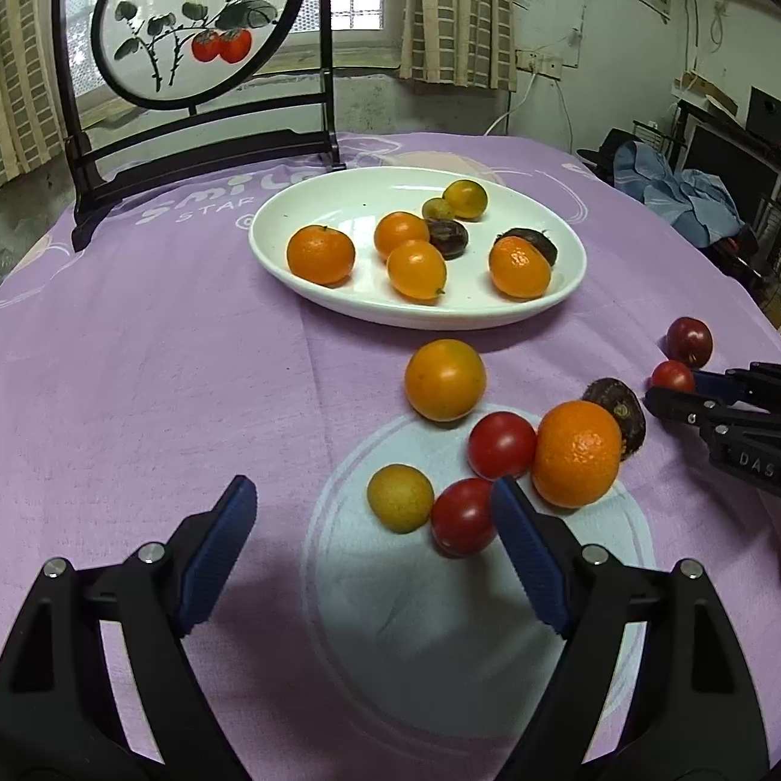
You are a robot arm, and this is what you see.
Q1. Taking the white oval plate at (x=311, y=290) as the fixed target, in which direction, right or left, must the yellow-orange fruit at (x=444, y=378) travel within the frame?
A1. Left

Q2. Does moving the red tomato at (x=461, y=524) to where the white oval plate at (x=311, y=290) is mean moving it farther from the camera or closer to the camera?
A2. Farther

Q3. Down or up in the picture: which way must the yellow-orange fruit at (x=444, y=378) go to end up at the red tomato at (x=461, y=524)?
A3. Down

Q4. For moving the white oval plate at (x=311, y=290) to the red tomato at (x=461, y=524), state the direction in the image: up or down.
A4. Down

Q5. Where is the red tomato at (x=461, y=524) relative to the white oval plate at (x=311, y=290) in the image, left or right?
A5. Right

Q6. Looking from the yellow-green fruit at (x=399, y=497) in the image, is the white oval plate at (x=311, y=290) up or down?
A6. Up

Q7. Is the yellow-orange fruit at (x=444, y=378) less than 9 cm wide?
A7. Yes

